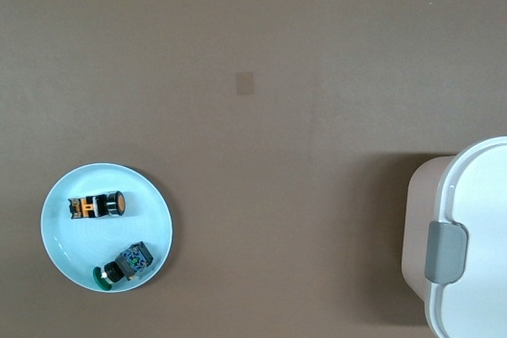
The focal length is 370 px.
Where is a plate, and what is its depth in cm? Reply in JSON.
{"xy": [80, 245], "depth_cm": 53.4}
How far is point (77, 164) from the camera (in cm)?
52.0
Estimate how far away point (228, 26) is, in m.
0.489
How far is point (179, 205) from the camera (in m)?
0.528
